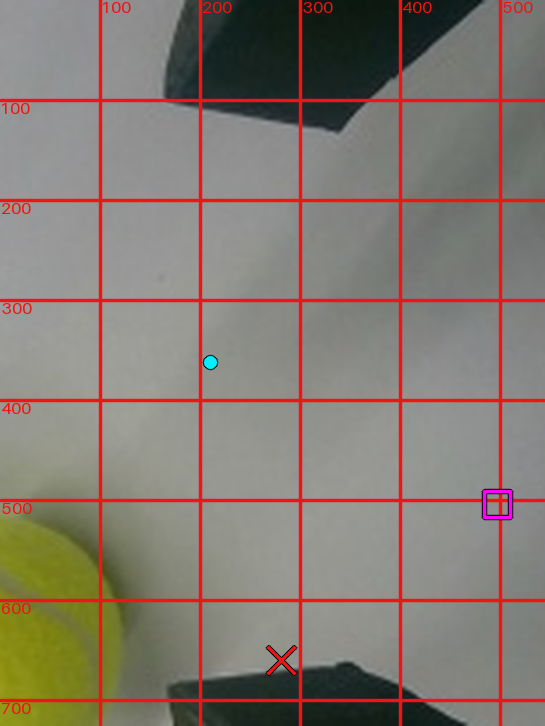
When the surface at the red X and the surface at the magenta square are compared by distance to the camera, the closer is the surface at the magenta square.
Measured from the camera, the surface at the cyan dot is 0.175 m away.
